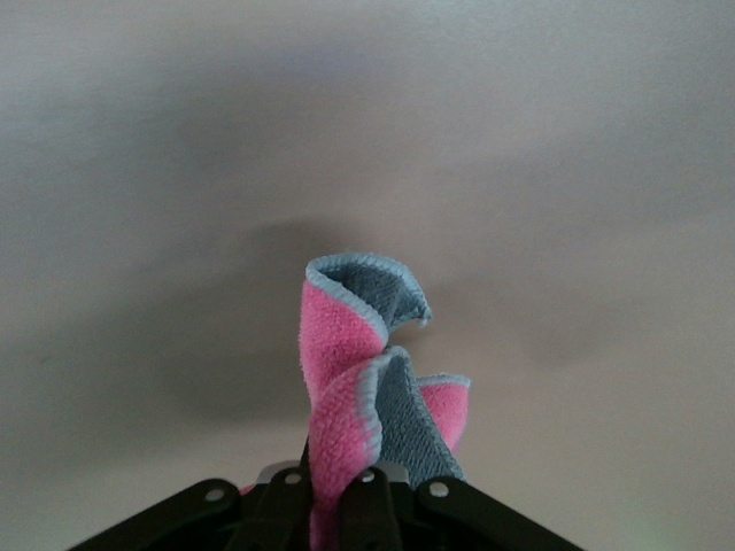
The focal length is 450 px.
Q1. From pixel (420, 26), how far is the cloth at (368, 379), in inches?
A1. about 6.2 inches

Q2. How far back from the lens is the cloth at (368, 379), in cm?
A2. about 12.8 centimeters

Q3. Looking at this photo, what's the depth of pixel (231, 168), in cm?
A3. about 22.6 centimeters

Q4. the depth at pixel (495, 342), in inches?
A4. about 11.2 inches

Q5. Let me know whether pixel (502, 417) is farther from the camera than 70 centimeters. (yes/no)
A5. no

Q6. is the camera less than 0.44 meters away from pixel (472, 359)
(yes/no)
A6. yes

